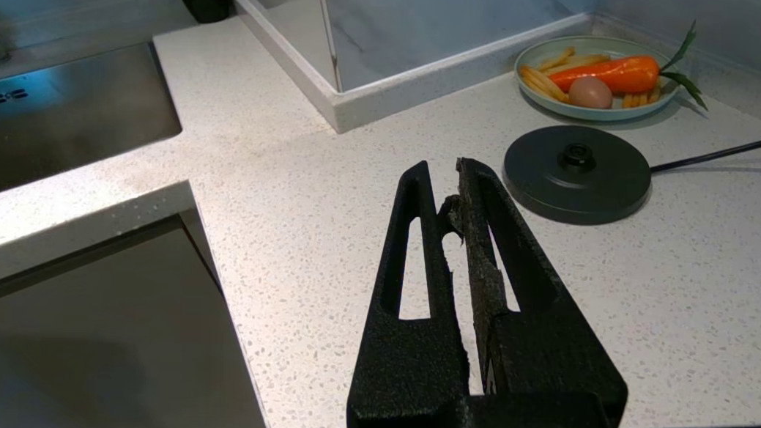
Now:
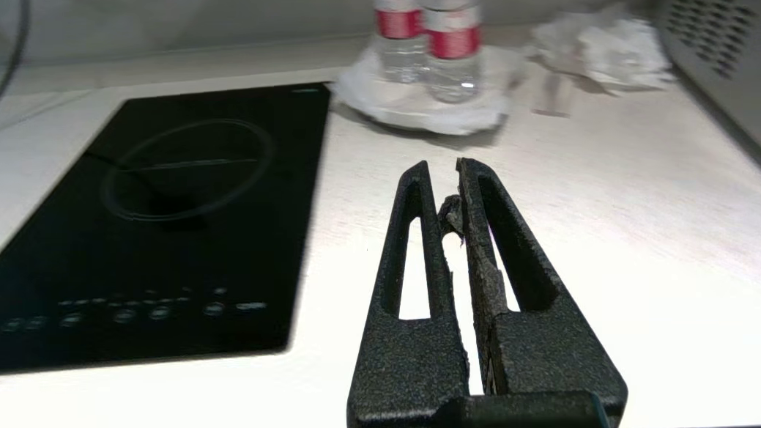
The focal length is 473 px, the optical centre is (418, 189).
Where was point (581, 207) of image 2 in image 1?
out of view
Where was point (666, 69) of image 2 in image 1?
out of view
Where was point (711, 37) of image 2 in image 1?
out of view
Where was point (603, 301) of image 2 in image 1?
out of view
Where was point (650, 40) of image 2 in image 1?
out of view
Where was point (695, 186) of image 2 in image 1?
out of view
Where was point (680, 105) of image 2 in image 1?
out of view
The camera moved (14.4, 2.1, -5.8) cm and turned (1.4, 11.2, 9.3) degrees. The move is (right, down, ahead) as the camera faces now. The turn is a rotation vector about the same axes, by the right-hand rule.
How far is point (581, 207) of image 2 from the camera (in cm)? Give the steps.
Same point in image 1: out of view, so can't triangulate
Estimated depth ≈ 45.4 cm
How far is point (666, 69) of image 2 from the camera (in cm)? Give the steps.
Same point in image 1: out of view, so can't triangulate
Estimated depth ≈ 61.9 cm
